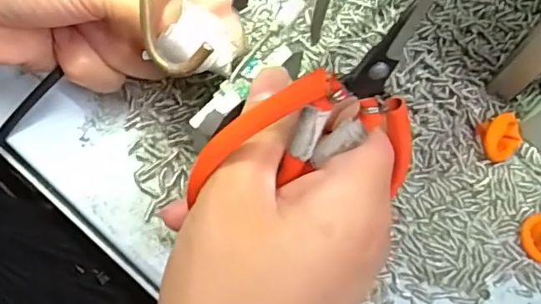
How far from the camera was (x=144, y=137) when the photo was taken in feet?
0.731

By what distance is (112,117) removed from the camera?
0.744 feet

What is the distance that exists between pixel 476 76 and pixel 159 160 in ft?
0.476

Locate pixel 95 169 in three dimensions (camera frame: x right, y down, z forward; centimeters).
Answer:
(-7.2, 0.7, 21.8)

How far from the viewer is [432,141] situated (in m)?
0.227

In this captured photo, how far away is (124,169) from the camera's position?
21.9 cm

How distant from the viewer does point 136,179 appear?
0.711 feet

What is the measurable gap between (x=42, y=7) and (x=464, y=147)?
173 millimetres

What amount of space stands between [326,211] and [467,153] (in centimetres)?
10.7

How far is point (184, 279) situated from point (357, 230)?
0.164 ft

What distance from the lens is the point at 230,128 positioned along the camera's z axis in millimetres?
153

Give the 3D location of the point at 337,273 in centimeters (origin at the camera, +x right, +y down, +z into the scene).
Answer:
(1.9, 3.4, 14.8)

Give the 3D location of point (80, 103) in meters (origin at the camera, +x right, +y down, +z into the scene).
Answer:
(-0.082, -0.021, 0.228)

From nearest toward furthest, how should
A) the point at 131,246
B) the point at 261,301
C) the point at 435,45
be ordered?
the point at 261,301 → the point at 131,246 → the point at 435,45

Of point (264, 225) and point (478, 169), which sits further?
point (478, 169)

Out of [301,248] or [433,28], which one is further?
[433,28]

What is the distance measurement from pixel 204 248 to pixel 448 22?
0.167 meters

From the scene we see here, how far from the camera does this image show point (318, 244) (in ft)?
0.470

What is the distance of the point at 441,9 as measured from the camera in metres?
0.250

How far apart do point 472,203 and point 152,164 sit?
0.134 meters

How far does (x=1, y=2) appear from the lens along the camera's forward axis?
0.543 feet

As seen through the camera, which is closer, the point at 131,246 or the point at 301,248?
the point at 301,248

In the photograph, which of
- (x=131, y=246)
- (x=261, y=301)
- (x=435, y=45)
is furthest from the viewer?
(x=435, y=45)
